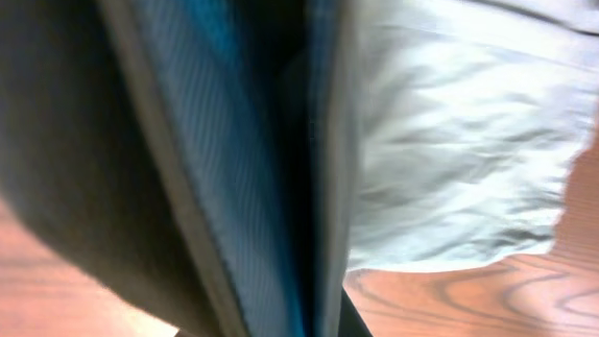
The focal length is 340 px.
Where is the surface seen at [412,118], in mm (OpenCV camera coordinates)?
(109, -48, 323)

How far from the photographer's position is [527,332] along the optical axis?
17.82 inches

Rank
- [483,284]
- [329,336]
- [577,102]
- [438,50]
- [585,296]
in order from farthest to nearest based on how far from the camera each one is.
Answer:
[585,296], [483,284], [577,102], [438,50], [329,336]

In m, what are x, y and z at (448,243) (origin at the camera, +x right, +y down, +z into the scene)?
(0.167, 0.084, 0.377)

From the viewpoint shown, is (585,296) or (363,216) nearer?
(363,216)

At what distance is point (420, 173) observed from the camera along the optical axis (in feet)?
1.123

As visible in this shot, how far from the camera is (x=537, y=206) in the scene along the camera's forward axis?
37.8 centimetres

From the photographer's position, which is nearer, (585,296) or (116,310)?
(116,310)

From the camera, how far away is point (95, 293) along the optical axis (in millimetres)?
339

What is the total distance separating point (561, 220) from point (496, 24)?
0.251 metres

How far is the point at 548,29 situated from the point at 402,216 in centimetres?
22.3

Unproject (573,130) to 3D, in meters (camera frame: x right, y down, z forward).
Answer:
(0.290, -0.040, 0.350)

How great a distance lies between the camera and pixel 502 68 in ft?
1.042

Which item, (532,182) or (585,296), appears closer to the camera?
(532,182)

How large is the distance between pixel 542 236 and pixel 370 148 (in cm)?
25.1

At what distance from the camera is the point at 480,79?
1.045 ft

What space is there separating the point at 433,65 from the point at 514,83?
0.088 m

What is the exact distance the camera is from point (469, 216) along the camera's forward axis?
369 mm

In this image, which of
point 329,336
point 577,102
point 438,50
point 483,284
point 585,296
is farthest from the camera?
point 585,296

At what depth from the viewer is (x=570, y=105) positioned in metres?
0.340

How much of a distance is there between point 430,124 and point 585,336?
0.427 m

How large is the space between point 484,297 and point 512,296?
41mm

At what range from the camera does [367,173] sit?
1.102 feet
